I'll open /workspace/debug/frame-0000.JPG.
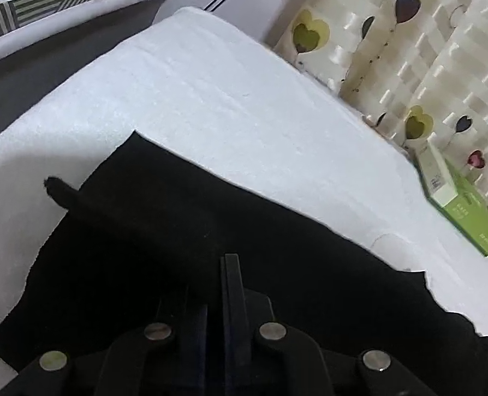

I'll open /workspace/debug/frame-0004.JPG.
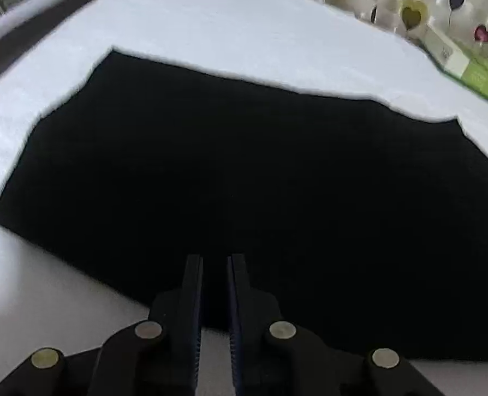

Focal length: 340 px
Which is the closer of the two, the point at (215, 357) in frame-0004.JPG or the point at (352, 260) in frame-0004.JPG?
the point at (215, 357) in frame-0004.JPG
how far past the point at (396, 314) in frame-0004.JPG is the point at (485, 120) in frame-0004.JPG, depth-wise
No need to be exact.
24 centimeters
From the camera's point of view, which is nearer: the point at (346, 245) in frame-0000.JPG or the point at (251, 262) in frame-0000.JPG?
the point at (251, 262) in frame-0000.JPG
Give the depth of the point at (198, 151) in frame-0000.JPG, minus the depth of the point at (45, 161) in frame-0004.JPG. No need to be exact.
11 centimeters
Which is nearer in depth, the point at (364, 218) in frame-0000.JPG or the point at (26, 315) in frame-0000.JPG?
the point at (26, 315) in frame-0000.JPG
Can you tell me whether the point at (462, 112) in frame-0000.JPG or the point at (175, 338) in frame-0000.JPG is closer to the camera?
the point at (175, 338) in frame-0000.JPG
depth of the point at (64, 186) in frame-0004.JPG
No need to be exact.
14 centimeters
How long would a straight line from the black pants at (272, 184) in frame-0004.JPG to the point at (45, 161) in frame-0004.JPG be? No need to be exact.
12 centimeters
